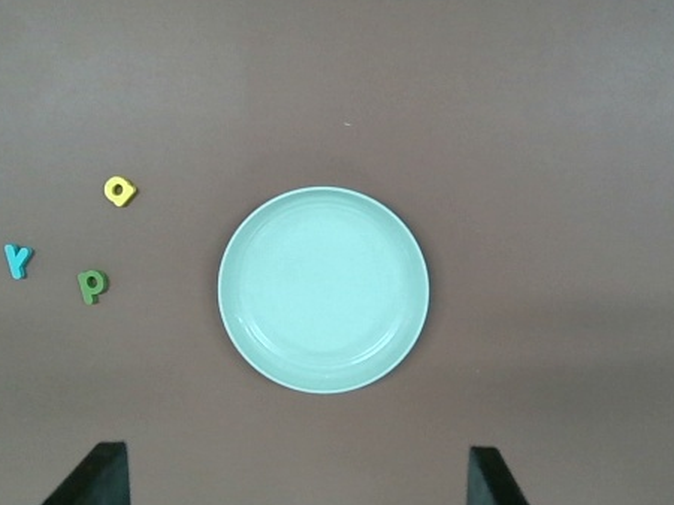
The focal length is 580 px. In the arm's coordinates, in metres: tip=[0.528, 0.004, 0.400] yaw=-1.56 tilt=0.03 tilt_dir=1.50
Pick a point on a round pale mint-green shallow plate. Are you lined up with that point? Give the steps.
Round pale mint-green shallow plate: at (323, 275)
Spot straight below the gripper: (338, 263)
Error right in the image ~ -0.015 m
Error up in the image ~ -0.012 m
Image right, in the arm's axes = (cos(yaw), sin(yaw)) = (cos(-1.56), sin(-1.56)) = (0.011, -1.000)
Image up, in the arm's axes = (-sin(yaw), cos(yaw)) = (1.000, 0.011)
Move = error right * image right + error up * image up = -0.015 * (0.011, -1.000) + (-0.012) * (1.000, 0.011) = (-0.012, 0.015) m
New position = tip + move = (0.528, 0.004) + (-0.012, 0.015) = (0.516, 0.019) m
Distance to move = sqrt((-0.012)**2 + 0.015**2) = 0.019 m
Lined up (within 0.02 m)? 0.019 < 0.02, so yes
